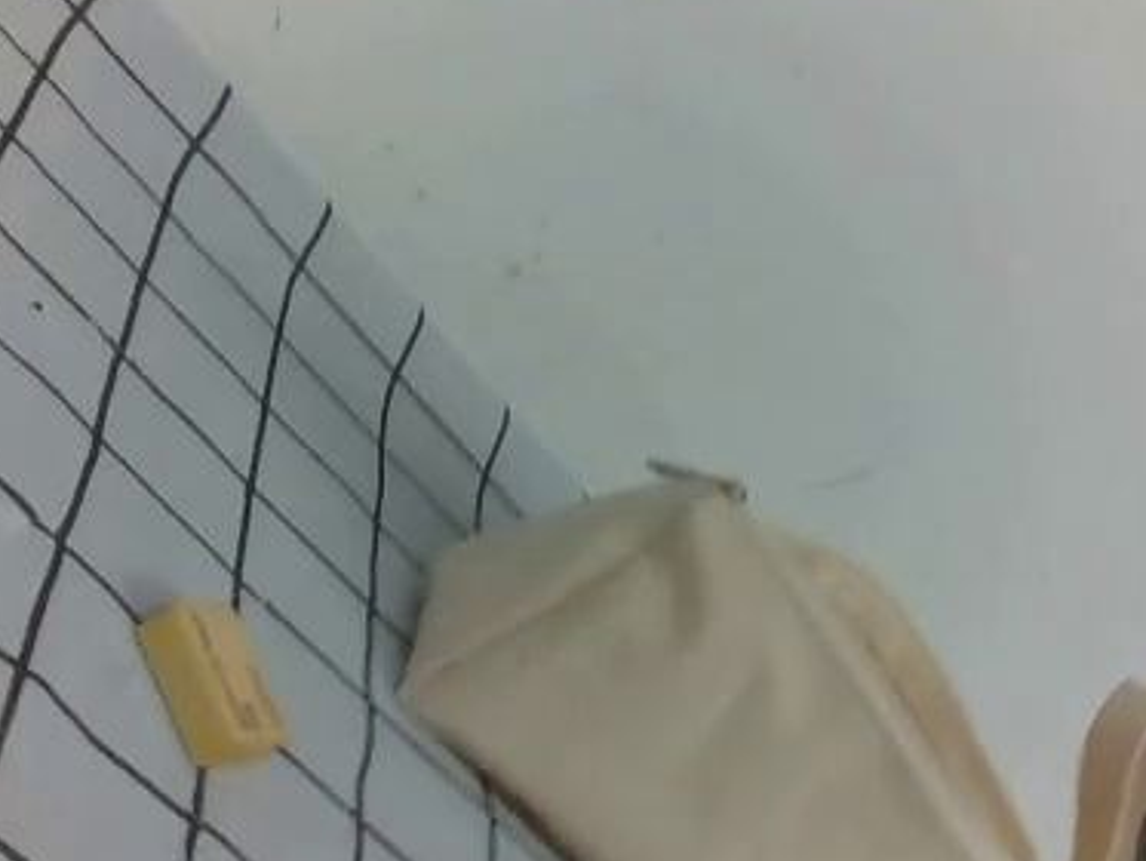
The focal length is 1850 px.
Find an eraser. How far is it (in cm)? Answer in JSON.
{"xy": [210, 687], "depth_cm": 39.5}
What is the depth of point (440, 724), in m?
0.49
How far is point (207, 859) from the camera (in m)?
0.38
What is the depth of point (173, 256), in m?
0.52
